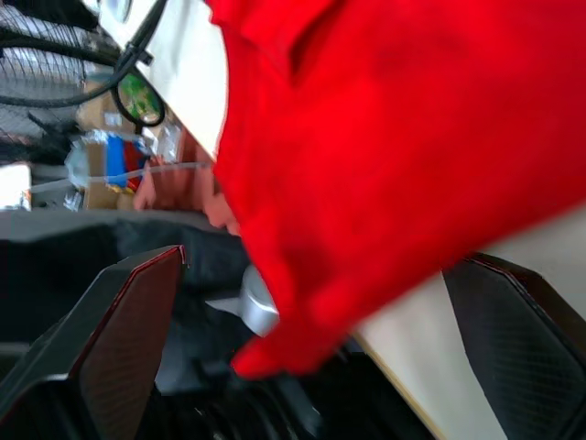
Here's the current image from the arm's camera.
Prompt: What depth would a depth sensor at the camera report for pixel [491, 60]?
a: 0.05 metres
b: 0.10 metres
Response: b: 0.10 metres

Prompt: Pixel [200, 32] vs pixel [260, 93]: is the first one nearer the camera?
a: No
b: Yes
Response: a: No

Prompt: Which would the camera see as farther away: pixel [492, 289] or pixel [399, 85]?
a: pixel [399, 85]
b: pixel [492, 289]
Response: a: pixel [399, 85]

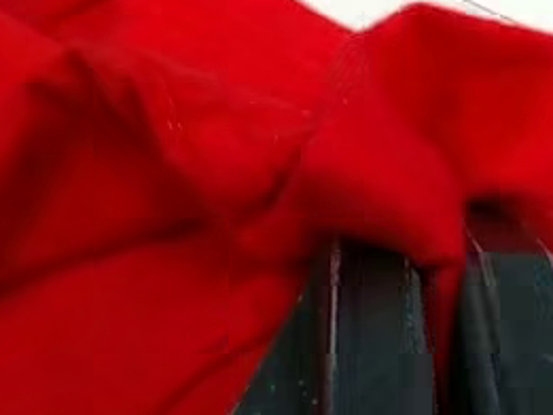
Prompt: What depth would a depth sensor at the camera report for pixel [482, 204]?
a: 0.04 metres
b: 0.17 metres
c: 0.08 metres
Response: c: 0.08 metres

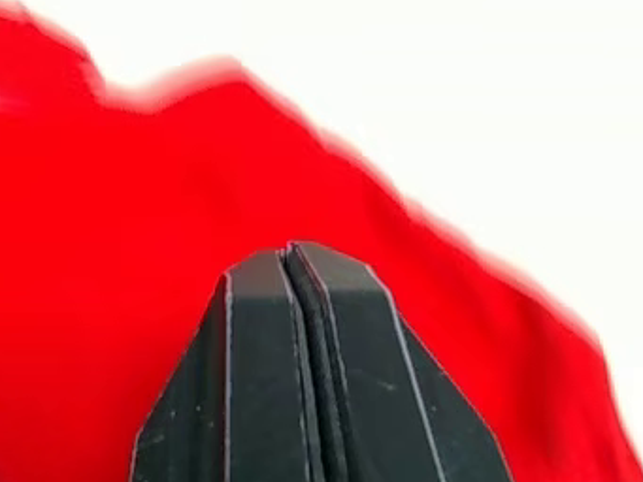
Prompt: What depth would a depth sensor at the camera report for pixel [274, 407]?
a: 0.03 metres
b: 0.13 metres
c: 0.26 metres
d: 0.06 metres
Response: d: 0.06 metres

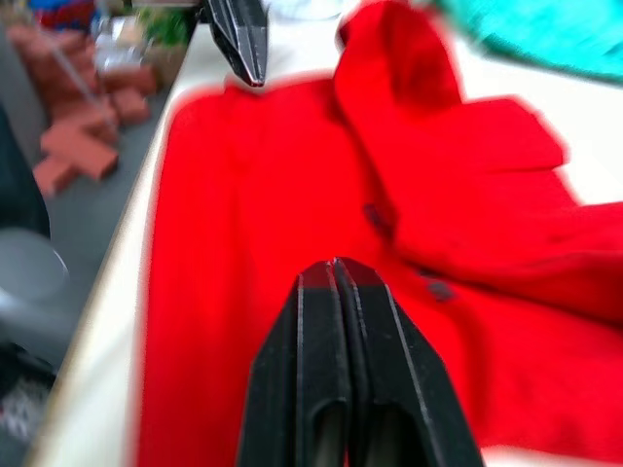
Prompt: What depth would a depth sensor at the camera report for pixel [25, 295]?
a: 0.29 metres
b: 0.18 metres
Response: a: 0.29 metres

